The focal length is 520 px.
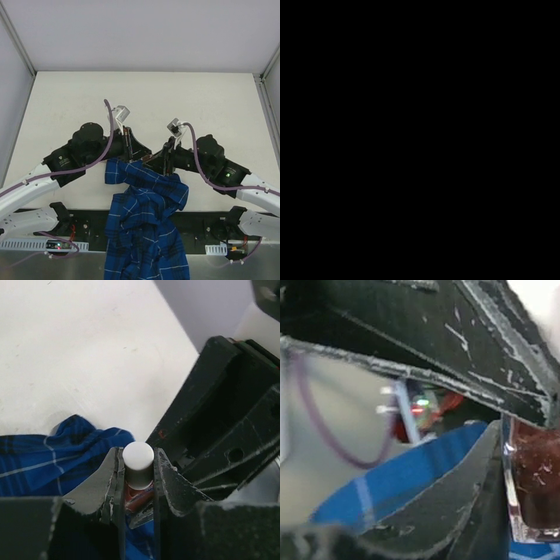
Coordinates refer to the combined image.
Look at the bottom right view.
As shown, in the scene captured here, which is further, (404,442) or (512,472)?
(404,442)

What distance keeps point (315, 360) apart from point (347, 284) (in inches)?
25.56

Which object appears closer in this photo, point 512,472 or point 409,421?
point 512,472

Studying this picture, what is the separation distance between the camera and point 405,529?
0.250 feet

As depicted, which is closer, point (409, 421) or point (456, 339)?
point (456, 339)

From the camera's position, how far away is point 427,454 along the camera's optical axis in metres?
0.297

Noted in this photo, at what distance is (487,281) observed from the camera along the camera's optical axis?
3.72 inches

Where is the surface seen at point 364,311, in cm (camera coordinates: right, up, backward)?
(-1.2, 2.5, -12.4)

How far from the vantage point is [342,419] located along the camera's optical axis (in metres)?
0.660

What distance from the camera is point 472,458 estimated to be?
11.1cm

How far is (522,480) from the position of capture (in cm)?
11.2

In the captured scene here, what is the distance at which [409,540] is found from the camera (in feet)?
0.232

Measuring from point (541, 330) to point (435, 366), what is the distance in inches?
1.06

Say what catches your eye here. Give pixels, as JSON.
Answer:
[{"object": "small glass polish bottle", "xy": [548, 488]}]

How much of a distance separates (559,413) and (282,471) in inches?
25.35

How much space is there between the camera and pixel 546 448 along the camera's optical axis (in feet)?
0.349

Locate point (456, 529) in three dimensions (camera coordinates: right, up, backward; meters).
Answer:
(0.005, -0.015, -0.075)

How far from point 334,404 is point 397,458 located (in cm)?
39.0
